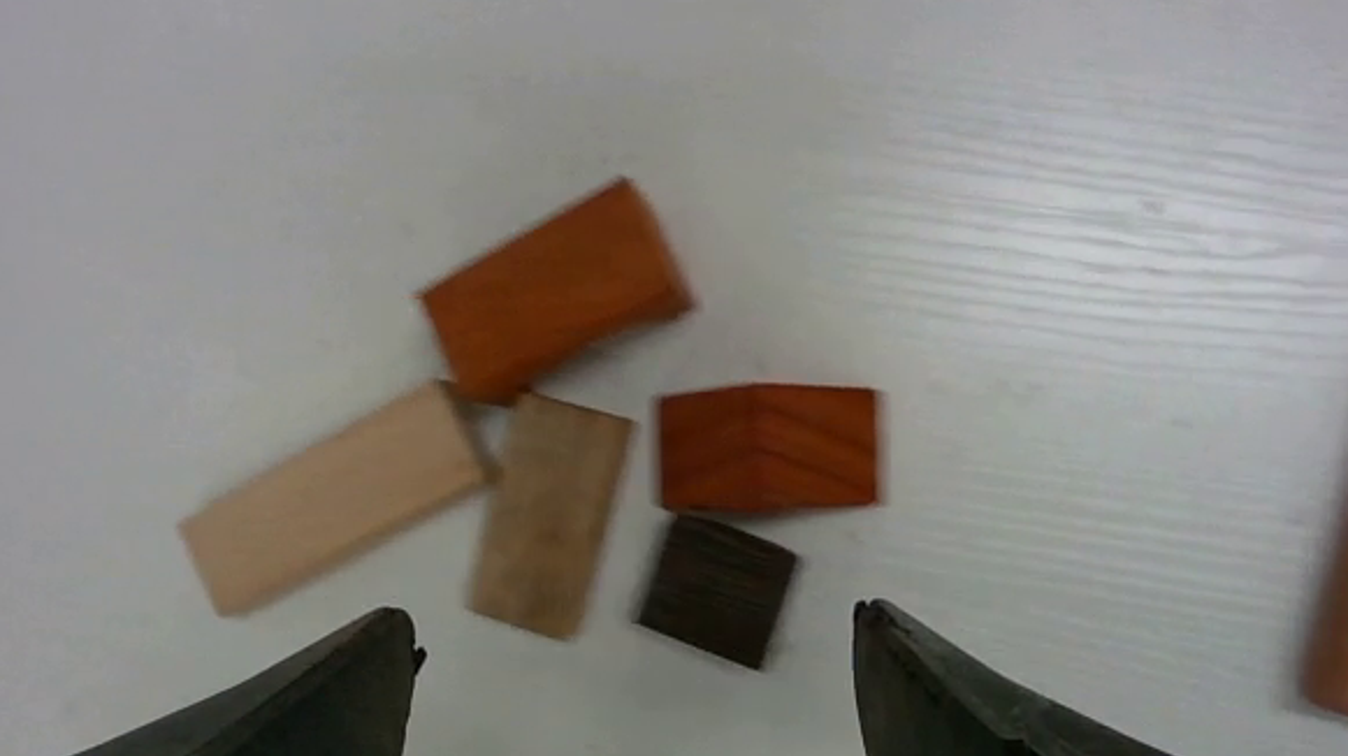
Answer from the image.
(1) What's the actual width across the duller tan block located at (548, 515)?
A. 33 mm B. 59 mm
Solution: A.
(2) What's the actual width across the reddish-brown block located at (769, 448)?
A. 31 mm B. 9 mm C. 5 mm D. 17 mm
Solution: A.
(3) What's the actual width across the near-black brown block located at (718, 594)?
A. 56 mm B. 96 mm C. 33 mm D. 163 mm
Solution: C.
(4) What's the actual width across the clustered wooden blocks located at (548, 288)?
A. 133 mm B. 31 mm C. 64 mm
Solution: B.
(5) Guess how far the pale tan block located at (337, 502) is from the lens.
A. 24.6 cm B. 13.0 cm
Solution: A.
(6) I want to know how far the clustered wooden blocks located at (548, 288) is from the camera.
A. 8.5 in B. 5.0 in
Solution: A.
